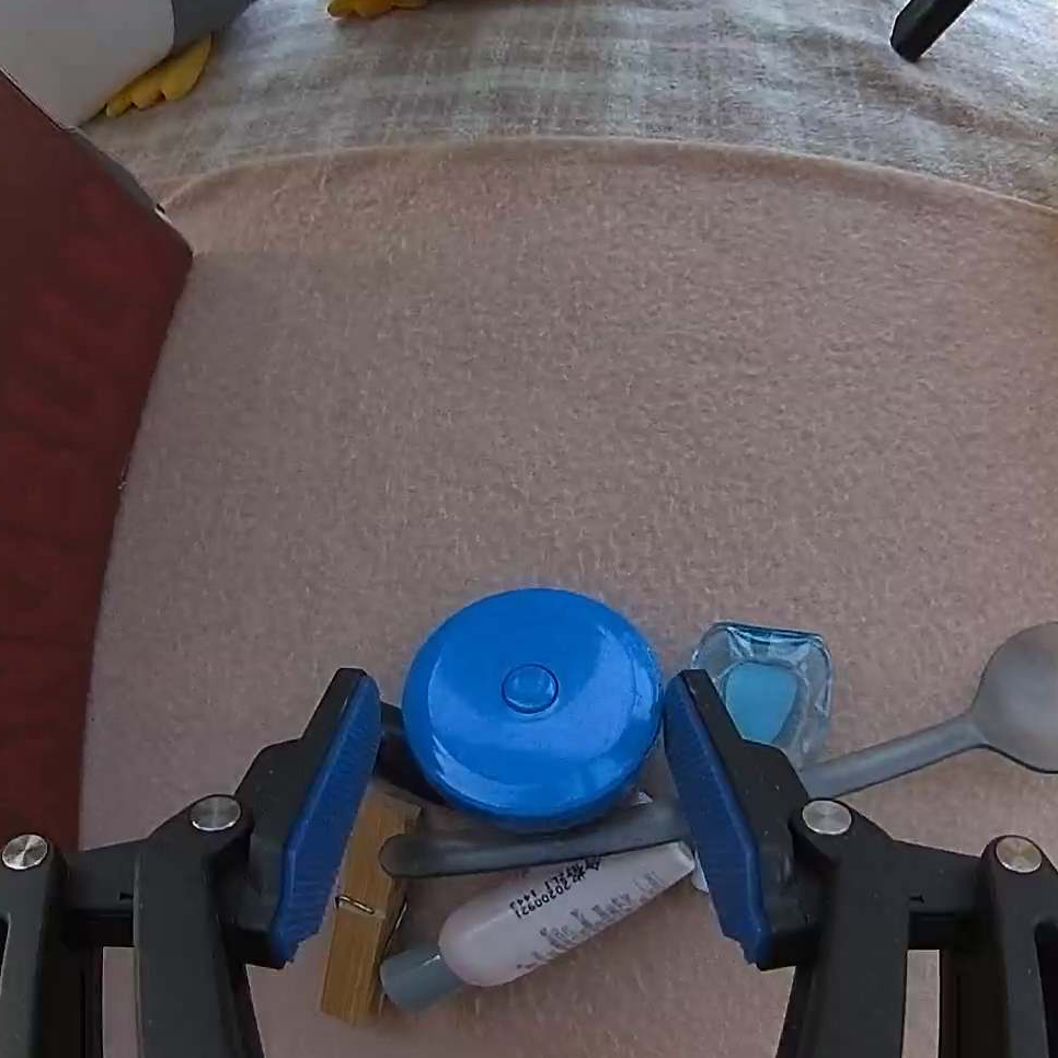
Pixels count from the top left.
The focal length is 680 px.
How wide is the blue round tape measure @ column 530, row 700 where the fingers would close on it? I need it in centimetres.
roughly 4.6 cm
In this picture, how far from the camera is the blue round tape measure @ column 530, row 700? I need it in centimetres.
roughly 11.6 cm
